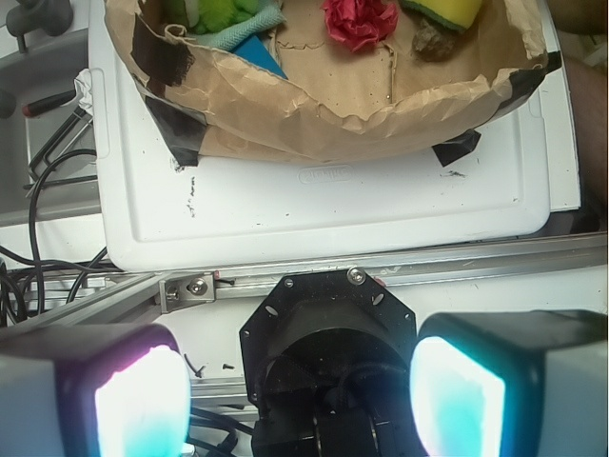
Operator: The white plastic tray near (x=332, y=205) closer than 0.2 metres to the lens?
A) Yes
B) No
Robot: B)
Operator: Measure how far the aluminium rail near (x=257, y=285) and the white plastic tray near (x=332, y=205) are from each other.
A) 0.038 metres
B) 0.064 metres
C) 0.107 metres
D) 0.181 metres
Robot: C)
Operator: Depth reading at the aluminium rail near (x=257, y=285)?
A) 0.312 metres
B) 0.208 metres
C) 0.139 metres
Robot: A)
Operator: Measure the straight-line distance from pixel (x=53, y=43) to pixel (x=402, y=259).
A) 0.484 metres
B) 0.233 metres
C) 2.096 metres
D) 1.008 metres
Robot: A)
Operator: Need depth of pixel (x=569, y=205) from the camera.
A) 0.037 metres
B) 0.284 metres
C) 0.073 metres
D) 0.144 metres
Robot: B)
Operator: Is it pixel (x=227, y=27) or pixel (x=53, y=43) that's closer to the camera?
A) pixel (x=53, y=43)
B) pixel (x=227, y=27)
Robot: B)
